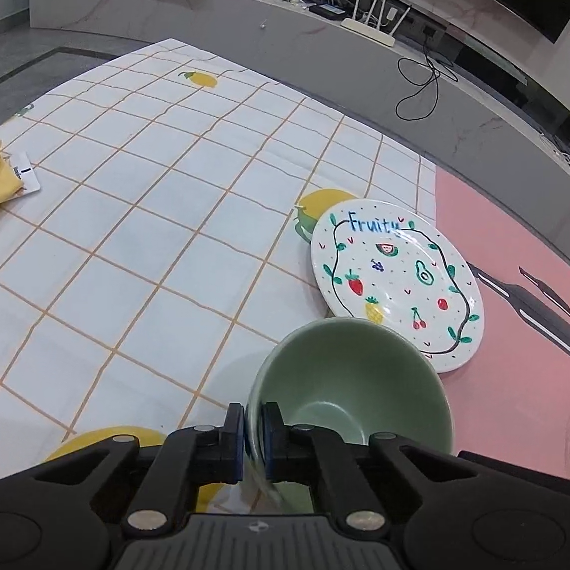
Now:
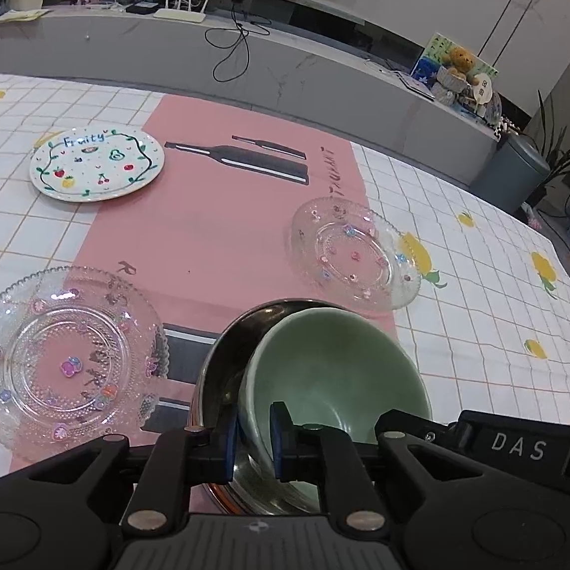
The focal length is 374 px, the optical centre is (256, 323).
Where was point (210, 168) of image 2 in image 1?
[512, 324]
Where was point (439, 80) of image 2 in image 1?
out of view
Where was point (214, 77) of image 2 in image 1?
[396, 111]
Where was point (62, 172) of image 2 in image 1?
[359, 286]
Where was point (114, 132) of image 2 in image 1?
[412, 226]
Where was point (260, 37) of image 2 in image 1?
[451, 82]
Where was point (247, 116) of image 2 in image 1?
[518, 232]
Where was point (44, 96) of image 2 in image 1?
[282, 110]
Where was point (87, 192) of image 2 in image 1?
hidden
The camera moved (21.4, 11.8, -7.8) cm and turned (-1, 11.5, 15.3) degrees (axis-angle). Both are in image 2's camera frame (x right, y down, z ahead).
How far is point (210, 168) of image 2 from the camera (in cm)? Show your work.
Match in image 1: (512, 324)
Lens distortion: too large to triangulate
Depth by eye ≈ 39.3 cm
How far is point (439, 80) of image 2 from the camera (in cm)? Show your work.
Match in image 1: out of view, so can't triangulate
Depth by eye ≈ 127.7 cm
